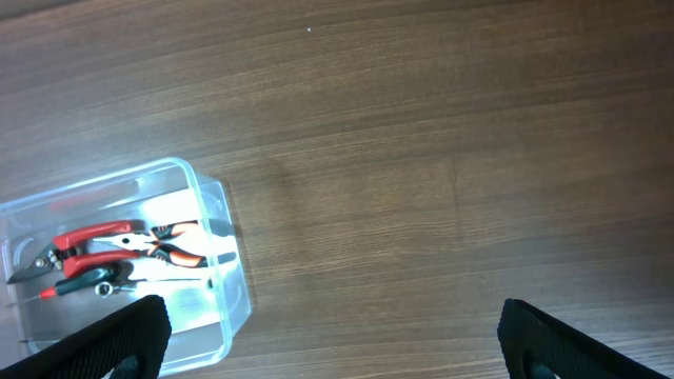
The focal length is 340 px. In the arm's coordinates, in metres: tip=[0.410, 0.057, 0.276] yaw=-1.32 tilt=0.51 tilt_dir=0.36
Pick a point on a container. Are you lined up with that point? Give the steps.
Container: pixel (158, 194)
Where the gripper would land: (349, 241)
Gap right in the image ~ -0.226 m
Gap up in the image ~ 0.051 m
Image right, in the arm's axes = (cos(yaw), sin(yaw)) = (cos(-1.32), sin(-1.32)) = (0.248, -0.969)
Image up, in the arm's axes = (-sin(yaw), cos(yaw)) = (0.969, 0.248)
Move = gap right * image right + gap up * image up = -0.226 * (0.248, -0.969) + 0.051 * (0.969, 0.248) = (-0.007, 0.232) m
Goal = tip + move = (0.410, 0.057) + (-0.007, 0.232) = (0.403, 0.289) m
Distance to move = sqrt((-0.007)**2 + 0.232**2) = 0.232 m
Lined up (within 0.02 m)? 0.232 >= 0.02, so no
